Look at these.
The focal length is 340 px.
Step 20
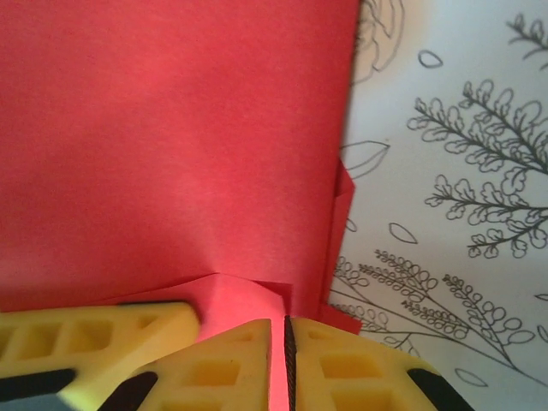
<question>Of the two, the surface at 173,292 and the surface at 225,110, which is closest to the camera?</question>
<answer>the surface at 225,110</answer>
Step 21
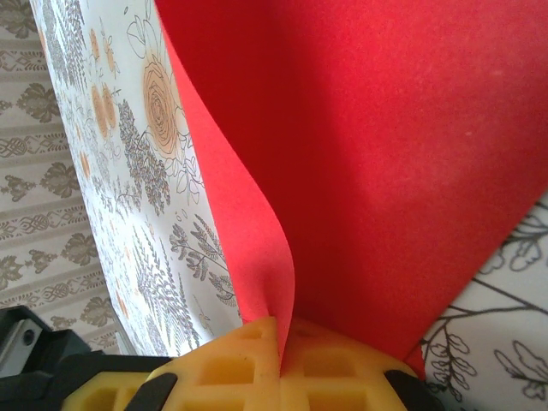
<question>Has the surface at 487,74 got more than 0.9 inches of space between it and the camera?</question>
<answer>yes</answer>
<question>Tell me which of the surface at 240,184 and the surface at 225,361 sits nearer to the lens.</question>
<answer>the surface at 225,361</answer>
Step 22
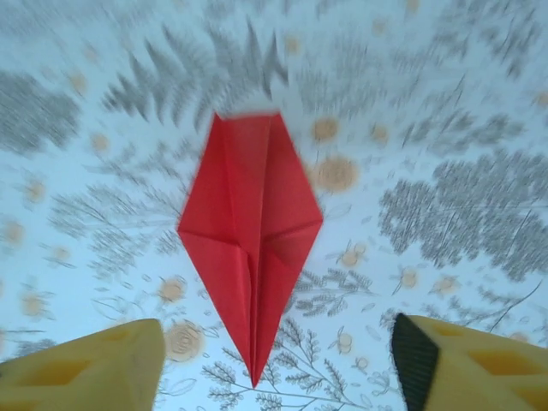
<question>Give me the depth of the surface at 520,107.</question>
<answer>11.1 inches</answer>
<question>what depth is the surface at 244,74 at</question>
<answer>11.1 inches</answer>
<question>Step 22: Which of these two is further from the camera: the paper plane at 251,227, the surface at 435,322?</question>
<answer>the paper plane at 251,227</answer>
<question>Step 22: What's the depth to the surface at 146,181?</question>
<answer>10.5 inches</answer>
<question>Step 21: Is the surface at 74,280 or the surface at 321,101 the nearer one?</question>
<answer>the surface at 321,101</answer>
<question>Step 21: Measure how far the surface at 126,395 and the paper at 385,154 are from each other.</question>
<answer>4.4 inches</answer>
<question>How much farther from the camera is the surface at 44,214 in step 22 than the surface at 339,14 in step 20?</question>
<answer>7.5 inches</answer>
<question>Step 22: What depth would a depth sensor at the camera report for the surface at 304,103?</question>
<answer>11.0 inches</answer>
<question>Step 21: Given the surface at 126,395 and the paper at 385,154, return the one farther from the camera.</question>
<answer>the surface at 126,395</answer>
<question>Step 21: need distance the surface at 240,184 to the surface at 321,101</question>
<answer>1.4 inches</answer>
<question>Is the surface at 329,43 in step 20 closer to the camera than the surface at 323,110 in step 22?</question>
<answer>yes</answer>
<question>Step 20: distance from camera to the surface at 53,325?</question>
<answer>3.7 inches</answer>
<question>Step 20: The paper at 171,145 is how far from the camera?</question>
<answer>3.6 inches</answer>
